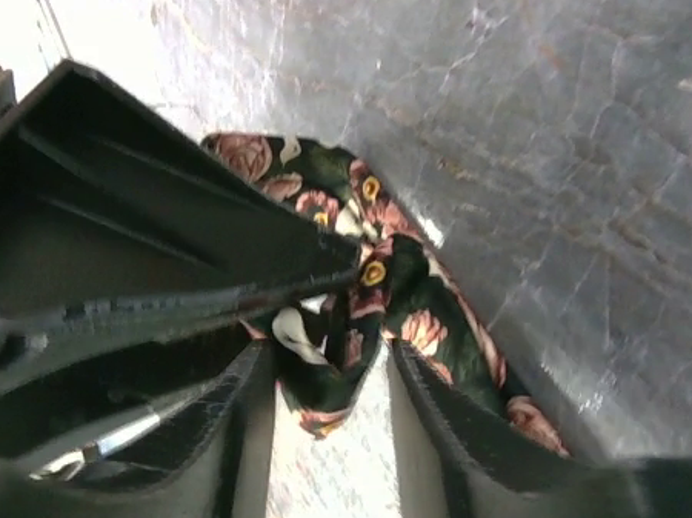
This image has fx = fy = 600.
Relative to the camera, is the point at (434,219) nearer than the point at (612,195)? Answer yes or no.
No.
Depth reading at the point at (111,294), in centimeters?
Along the camera's viewing axis, the point at (111,294) is 11.8 centimeters out.
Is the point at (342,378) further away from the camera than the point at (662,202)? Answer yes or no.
Yes.
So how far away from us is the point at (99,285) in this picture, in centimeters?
The point at (99,285) appears at a camera distance of 11.9 centimeters.
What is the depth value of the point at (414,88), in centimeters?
The distance between the lens and the point at (414,88) is 15.9 centimeters.
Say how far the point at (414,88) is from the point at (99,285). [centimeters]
A straight line from the point at (414,88) to the point at (99,285) would be 9.3 centimeters long.
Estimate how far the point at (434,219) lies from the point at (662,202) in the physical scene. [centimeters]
As the crow flies, the point at (662,202) to the point at (434,219) is 6.3 centimeters.
